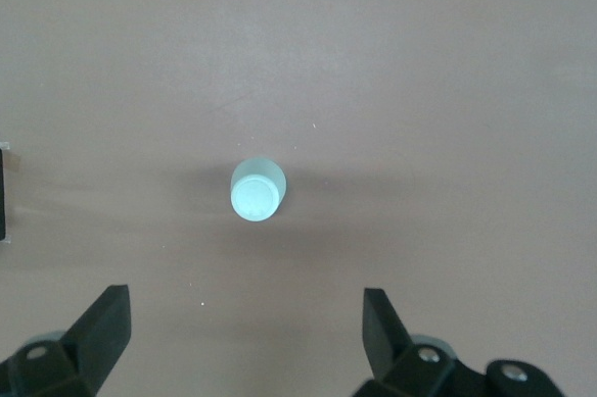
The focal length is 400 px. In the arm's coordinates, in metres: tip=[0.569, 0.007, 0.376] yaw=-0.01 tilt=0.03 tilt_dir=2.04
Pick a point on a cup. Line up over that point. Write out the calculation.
Cup: at (257, 190)
Going straight down, the gripper lands at: (268, 182)
Offset right in the picture ~ -0.014 m
Offset up in the picture ~ -0.008 m
Picture right, in the arm's axes = (cos(yaw), sin(yaw)) = (cos(-0.01), sin(-0.01)) = (1.000, -0.010)
Picture up, in the arm's axes = (-sin(yaw), cos(yaw)) = (0.010, 1.000)
Move = offset right * picture right + offset up * picture up = -0.014 * (1.000, -0.010) + (-0.008) * (0.010, 1.000) = (-0.014, -0.008) m
Goal = tip + move = (0.569, 0.007) + (-0.014, -0.008) = (0.555, -0.001) m
Length of the move = sqrt((-0.014)**2 + (-0.008)**2) = 0.016 m
Lined up already (within 0.02 m)? 0.016 < 0.02, so yes
